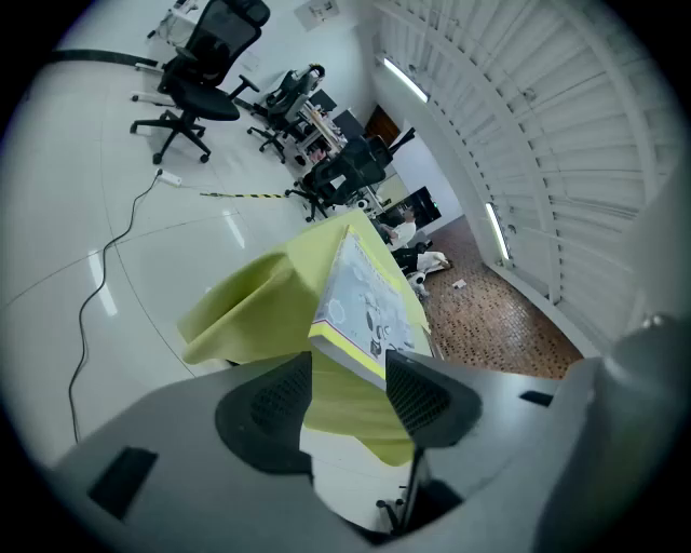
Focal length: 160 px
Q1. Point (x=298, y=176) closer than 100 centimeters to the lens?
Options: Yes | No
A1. No

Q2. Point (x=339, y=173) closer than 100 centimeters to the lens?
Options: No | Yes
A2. No

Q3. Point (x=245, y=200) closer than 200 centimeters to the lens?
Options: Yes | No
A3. Yes

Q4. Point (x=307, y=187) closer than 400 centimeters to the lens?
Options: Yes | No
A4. Yes

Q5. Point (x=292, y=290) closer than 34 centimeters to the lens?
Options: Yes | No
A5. Yes

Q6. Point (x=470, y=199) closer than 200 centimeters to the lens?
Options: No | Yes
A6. No

